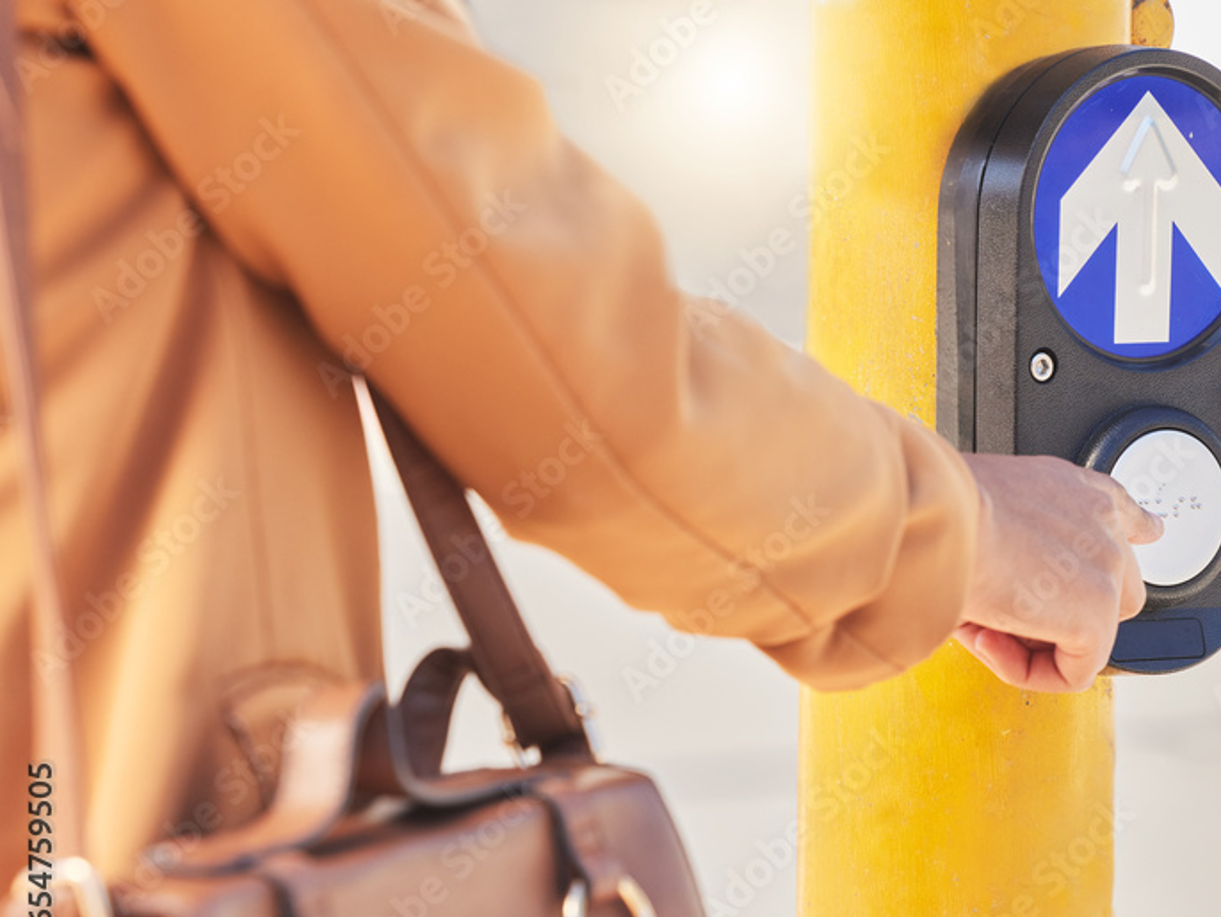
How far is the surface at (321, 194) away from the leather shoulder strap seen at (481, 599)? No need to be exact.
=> ~6 in
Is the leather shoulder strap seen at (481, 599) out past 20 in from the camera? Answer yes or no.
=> yes
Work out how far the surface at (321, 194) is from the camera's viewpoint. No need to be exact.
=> ~36 in
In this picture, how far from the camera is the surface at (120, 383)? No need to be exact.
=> ~36 in
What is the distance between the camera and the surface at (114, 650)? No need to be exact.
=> ~36 in
